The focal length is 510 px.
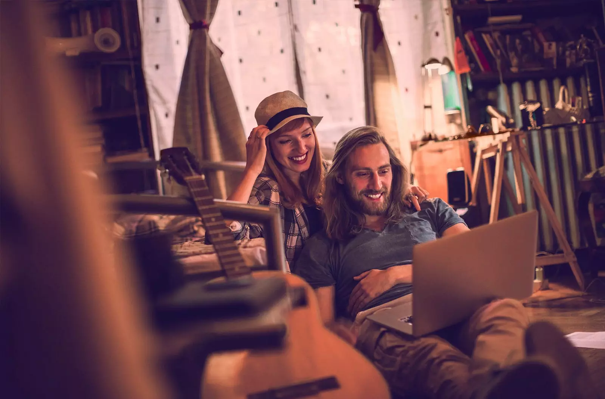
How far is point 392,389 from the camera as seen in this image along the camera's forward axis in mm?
1108

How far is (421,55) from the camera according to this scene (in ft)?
10.9

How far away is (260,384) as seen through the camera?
0.41m

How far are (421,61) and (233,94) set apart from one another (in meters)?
1.40

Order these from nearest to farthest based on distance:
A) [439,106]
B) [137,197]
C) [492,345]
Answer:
[137,197], [492,345], [439,106]

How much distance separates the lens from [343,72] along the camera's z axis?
310cm

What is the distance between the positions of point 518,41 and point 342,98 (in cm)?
127

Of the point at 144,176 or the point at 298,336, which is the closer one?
the point at 298,336

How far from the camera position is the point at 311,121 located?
6.40 feet

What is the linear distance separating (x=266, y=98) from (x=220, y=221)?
1455 mm

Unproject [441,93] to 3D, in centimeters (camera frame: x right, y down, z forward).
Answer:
(88, -67, 323)

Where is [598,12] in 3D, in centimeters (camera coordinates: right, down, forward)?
(200, -127, 342)

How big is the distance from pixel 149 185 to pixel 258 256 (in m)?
1.87

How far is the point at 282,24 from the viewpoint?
301 cm

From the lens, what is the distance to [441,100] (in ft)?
10.5

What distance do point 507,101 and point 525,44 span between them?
1.29ft

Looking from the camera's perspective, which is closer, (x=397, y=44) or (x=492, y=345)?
(x=492, y=345)

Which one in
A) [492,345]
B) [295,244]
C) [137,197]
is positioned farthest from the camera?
[295,244]

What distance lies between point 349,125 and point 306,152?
130cm

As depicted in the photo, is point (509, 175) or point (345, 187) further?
point (509, 175)

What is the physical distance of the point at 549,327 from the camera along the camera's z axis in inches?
32.9

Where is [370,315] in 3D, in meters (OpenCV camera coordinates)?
(0.17, 0.29, 1.28)

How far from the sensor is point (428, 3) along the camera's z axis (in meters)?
3.31
